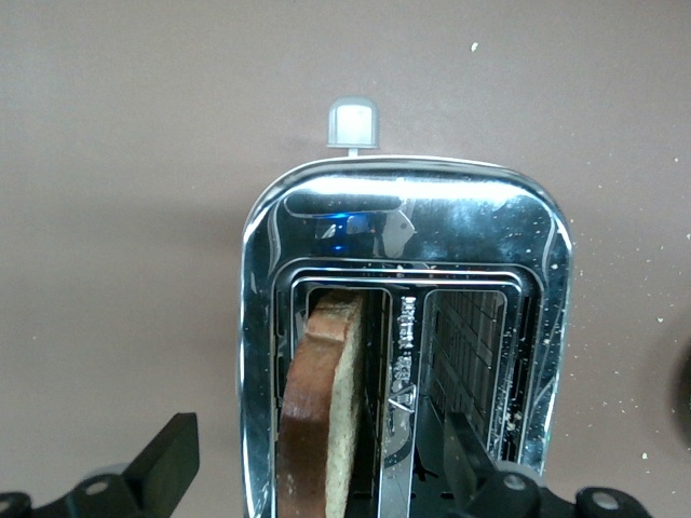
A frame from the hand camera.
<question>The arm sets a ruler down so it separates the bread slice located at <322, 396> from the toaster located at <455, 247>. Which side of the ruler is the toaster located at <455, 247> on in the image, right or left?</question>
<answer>right</answer>
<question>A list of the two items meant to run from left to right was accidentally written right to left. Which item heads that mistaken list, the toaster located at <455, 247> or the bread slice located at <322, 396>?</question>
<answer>the toaster</answer>
